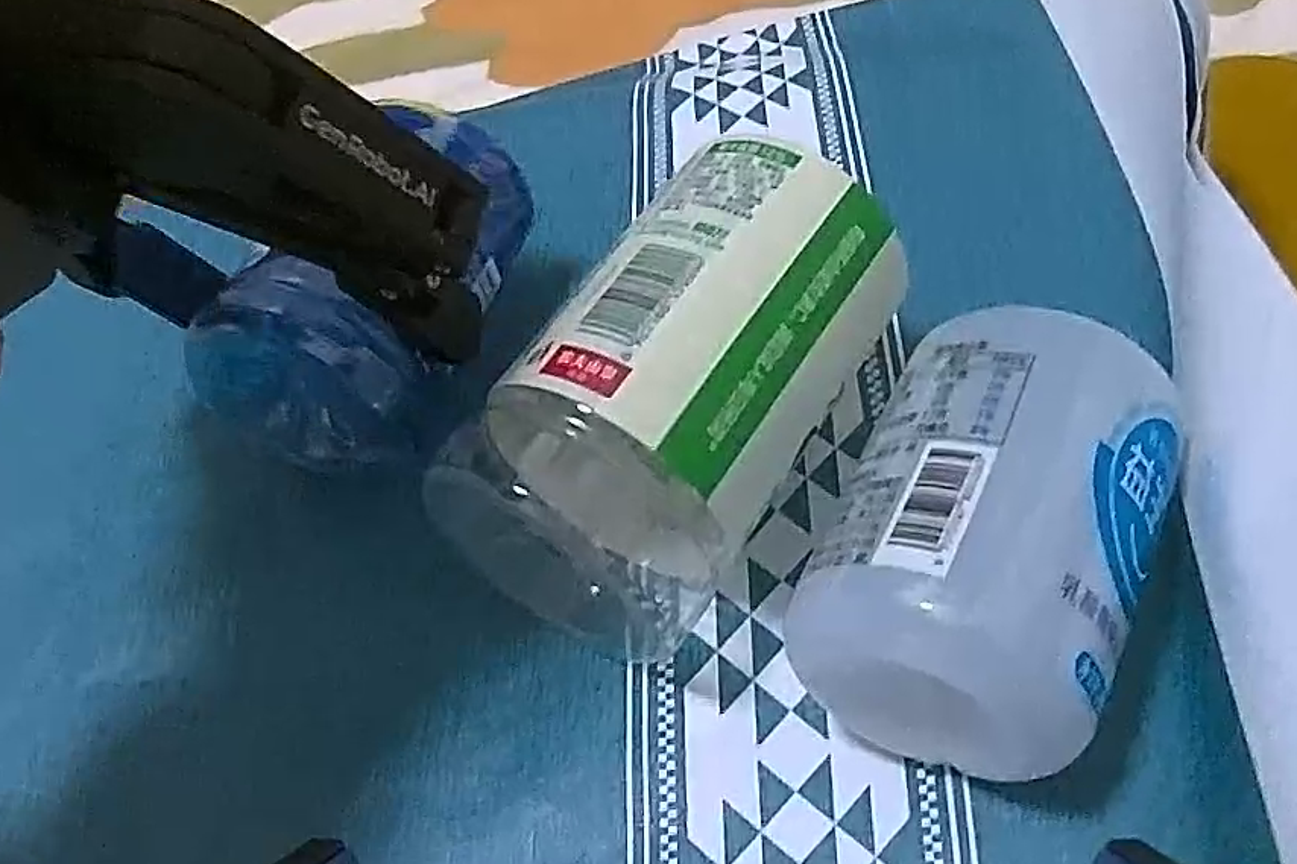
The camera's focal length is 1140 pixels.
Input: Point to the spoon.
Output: no spoon in this image
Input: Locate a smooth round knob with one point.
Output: not in this picture
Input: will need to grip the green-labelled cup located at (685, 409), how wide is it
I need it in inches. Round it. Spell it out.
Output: two inches
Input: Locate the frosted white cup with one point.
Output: (989, 547)
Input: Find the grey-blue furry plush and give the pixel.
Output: not visible
